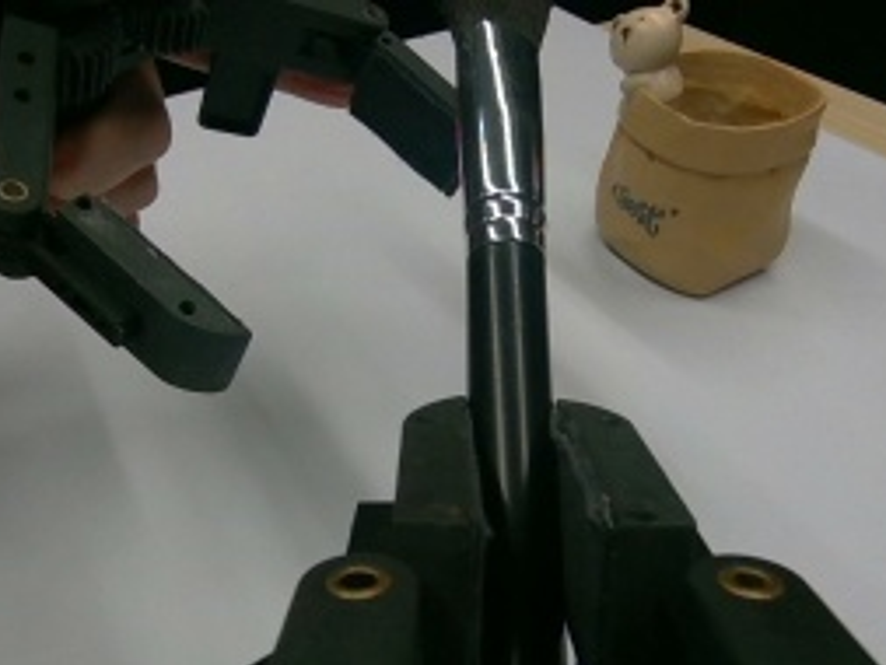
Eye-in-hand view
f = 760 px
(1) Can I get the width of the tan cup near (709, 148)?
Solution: 7.5 cm
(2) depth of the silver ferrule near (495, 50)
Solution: 10.6 cm
